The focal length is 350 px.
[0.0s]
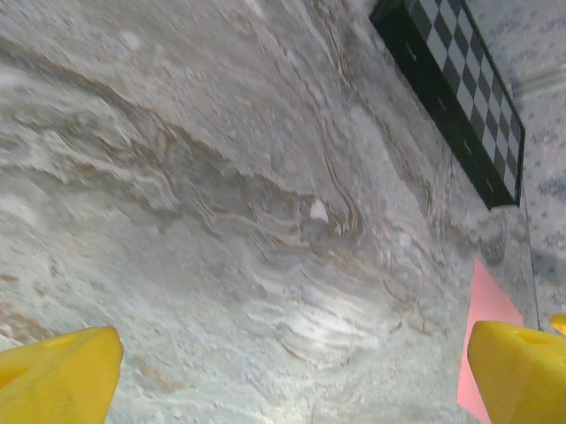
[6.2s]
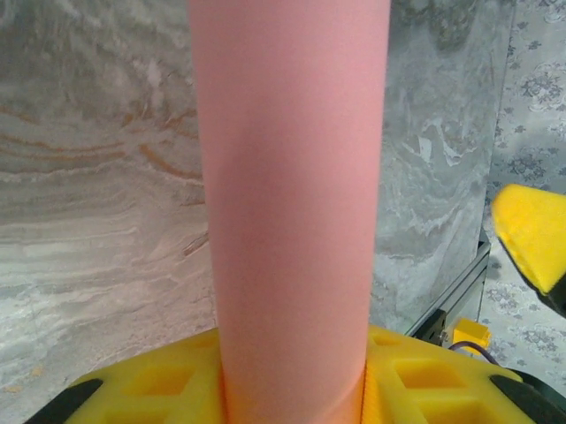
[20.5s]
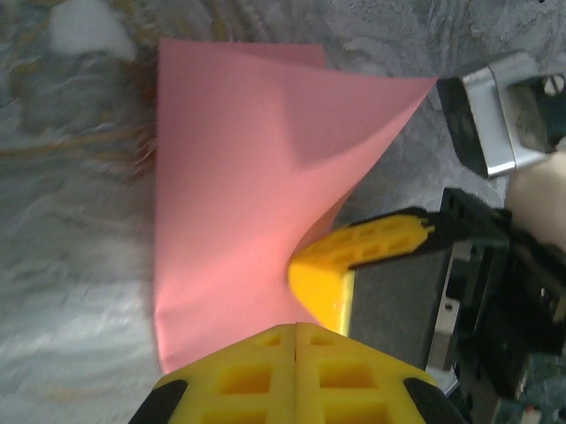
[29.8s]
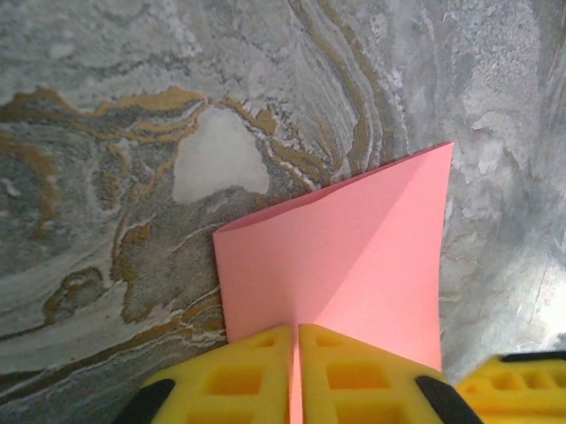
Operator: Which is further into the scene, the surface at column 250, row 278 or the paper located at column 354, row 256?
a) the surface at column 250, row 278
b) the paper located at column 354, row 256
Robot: b) the paper located at column 354, row 256
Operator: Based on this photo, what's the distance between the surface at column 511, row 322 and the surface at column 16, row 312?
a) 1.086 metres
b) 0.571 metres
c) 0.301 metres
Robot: c) 0.301 metres
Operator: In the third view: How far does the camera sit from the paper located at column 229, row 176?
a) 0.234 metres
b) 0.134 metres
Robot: b) 0.134 metres
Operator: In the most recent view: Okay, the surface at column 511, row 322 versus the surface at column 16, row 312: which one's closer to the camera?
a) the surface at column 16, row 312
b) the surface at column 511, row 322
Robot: a) the surface at column 16, row 312
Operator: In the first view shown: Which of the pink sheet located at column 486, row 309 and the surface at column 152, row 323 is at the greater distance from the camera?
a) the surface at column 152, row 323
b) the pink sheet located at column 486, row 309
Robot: b) the pink sheet located at column 486, row 309
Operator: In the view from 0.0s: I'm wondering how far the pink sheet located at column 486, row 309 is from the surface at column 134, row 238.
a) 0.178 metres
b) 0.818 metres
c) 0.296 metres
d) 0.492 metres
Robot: d) 0.492 metres
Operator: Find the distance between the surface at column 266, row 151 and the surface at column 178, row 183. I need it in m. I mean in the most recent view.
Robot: 0.020 metres
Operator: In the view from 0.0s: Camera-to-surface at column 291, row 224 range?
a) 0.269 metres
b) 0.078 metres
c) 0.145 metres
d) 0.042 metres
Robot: a) 0.269 metres
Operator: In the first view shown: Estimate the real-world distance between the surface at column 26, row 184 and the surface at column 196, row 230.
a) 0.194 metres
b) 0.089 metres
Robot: b) 0.089 metres
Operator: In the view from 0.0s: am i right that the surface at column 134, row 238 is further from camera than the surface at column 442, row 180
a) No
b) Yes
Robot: a) No
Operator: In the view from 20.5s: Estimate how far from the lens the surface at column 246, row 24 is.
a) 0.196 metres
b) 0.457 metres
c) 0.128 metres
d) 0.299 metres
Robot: c) 0.128 metres
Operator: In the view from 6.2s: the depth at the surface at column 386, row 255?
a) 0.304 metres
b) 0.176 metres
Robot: a) 0.304 metres
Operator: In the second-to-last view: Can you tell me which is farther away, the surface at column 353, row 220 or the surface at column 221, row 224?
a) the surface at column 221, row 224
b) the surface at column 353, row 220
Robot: b) the surface at column 353, row 220
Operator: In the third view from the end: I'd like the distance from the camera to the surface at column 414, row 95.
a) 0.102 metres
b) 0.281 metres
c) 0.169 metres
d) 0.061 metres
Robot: b) 0.281 metres
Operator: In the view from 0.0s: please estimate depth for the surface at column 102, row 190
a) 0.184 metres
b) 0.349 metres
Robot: a) 0.184 metres
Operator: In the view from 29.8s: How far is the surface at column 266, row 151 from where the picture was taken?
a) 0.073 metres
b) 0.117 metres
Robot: a) 0.073 metres
